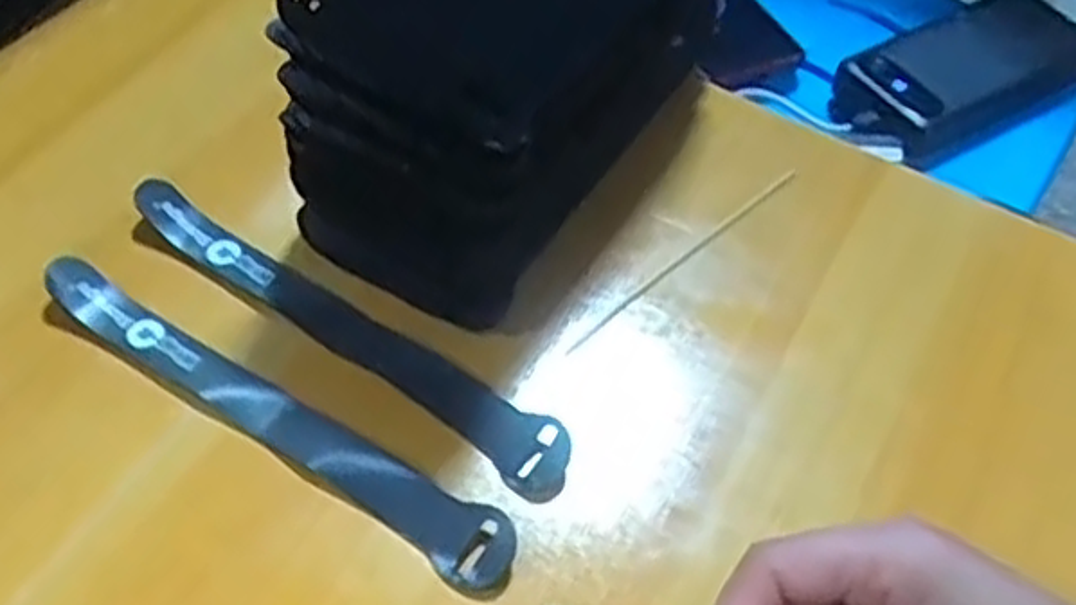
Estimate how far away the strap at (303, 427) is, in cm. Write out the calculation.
Edges: (50, 263), (511, 572)
Physical size ≈ 19.5 cm
Apparent size = √((511 − 50)² + (572 − 263)²) = 555 px
Focal length ≈ 1080 px
Distance from the camera = focal length × physical size / apparent size = 1080 × 19.5 / 555 = 37.9 cm
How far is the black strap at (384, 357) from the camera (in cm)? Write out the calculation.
Edges: (144, 180), (564, 477)
Physical size ≈ 19.3 cm
Apparent size = √((564 − 144)² + (477 − 180)²) = 514 px
Distance from the camera = focal length × physical size / apparent size = 1080 × 19.3 / 514 = 40.6 cm
